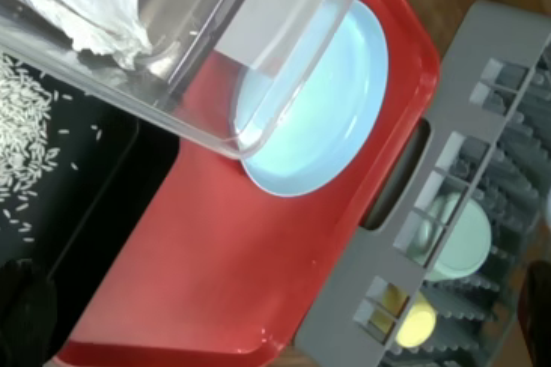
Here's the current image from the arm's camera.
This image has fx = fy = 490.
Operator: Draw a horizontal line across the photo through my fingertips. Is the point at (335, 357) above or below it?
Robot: The point at (335, 357) appears below the fingertips in the photo.
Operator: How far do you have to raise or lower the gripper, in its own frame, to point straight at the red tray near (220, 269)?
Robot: The gripper should go 25.4 cm down.
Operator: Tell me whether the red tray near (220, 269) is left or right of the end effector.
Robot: Left for the red tray near (220, 269).
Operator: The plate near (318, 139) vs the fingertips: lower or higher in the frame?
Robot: The plate near (318, 139) is higher in the frame.
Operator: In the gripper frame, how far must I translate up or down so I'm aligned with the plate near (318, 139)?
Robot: It's 15.9 cm down.
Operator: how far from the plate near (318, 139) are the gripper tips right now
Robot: It's 38.1 cm.
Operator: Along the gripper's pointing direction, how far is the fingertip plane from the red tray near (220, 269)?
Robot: 26.8 cm or so.
